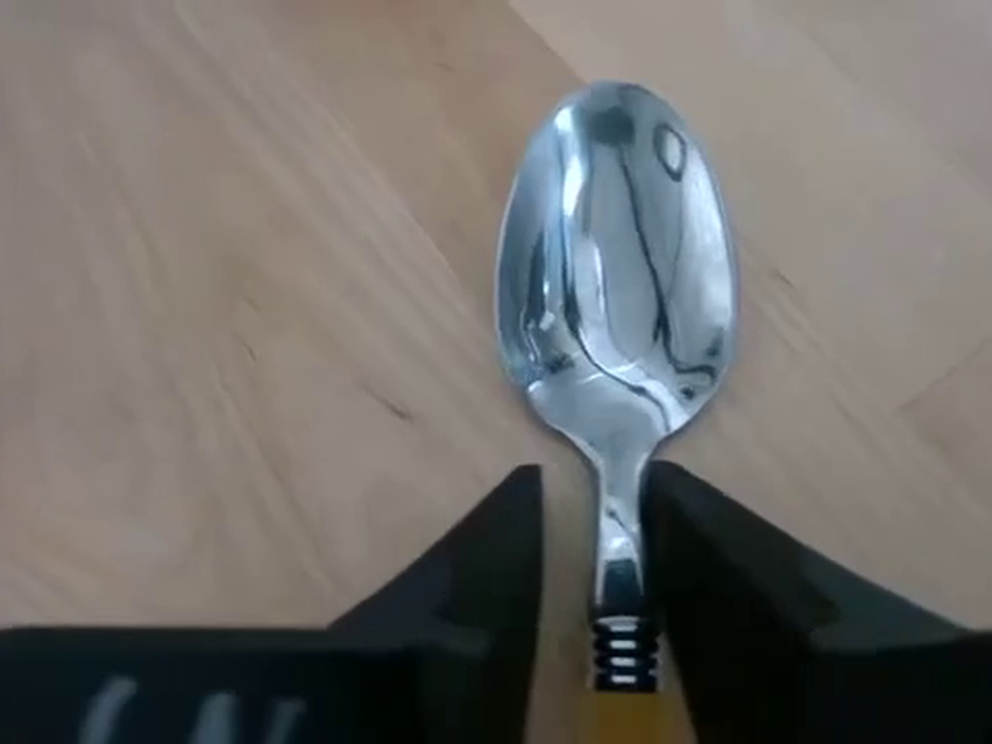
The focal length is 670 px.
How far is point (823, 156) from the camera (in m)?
0.125
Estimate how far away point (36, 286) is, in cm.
12.6
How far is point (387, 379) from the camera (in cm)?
11.4
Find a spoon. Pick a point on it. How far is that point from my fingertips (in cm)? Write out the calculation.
Where the fingertips would meet: at (592, 490), depth ≈ 10.9 cm
Spoon: at (614, 244), depth ≈ 10.3 cm
Ahead = object depth − fingertip depth = 10.3 − 10.9 = -0.6 cm
Right of the fingertips ≈ 0.3 cm
Down from the fingertips ≈ -3.9 cm
Straight-line distance = √(ahead² + right² + down²) = √((-0.6)² + 0.3² + (-3.9)²) = 4.0 cm
